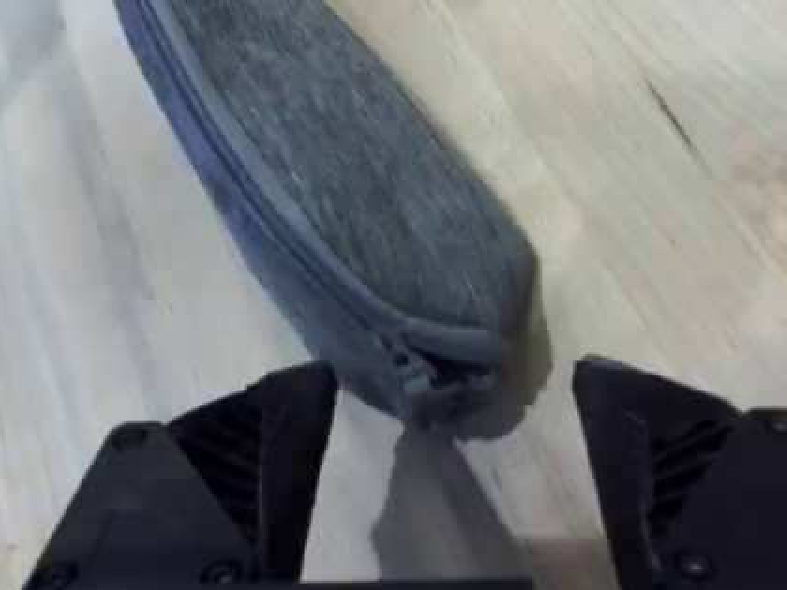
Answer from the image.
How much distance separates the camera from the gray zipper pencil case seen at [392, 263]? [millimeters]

~193 millimeters

